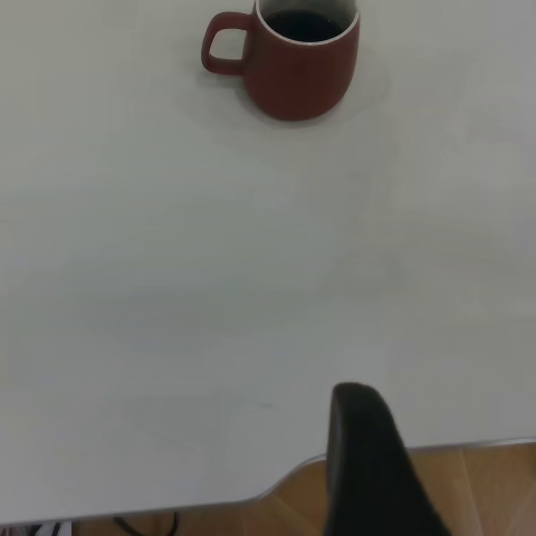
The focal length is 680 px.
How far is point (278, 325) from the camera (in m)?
0.501
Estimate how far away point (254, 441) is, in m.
0.466
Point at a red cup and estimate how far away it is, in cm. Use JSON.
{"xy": [300, 67], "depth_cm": 51.4}
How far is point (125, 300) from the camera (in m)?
0.510
